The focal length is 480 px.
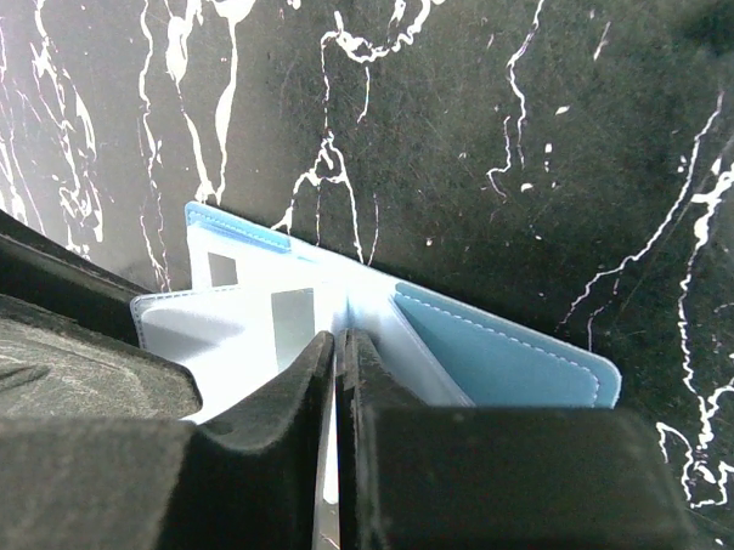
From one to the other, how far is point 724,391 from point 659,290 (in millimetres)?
23

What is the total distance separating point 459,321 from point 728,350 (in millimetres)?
55

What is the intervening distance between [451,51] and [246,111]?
72 mm

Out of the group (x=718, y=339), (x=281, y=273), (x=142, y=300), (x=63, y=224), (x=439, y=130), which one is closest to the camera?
(x=718, y=339)

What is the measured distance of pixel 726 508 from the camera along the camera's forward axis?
0.330 feet

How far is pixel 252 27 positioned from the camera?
135 mm

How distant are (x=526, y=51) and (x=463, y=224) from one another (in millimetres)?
39

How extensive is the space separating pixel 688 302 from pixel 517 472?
0.08 metres

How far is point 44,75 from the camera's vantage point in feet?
0.74

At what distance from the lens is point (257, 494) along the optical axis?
4.0 cm

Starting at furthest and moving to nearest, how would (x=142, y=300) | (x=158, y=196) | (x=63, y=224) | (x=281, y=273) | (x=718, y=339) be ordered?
(x=63, y=224), (x=158, y=196), (x=281, y=273), (x=142, y=300), (x=718, y=339)

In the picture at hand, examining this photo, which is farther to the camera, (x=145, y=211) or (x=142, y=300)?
(x=145, y=211)

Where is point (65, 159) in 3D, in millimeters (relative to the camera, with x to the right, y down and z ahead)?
(-157, -60, 246)

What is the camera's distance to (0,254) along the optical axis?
12.3 centimetres

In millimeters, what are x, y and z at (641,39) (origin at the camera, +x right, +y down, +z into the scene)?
(47, -40, 82)

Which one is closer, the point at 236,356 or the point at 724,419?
the point at 724,419

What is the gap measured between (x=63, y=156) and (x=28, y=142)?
4.4cm

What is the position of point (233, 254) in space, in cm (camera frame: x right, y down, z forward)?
(-4.7, -0.7, 17.0)

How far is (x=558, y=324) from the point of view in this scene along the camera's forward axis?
0.11 m

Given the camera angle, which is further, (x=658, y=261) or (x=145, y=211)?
(x=145, y=211)

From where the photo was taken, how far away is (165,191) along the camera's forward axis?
19.4cm

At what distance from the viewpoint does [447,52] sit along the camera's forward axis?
0.10 m

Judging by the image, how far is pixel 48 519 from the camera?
0.03 meters
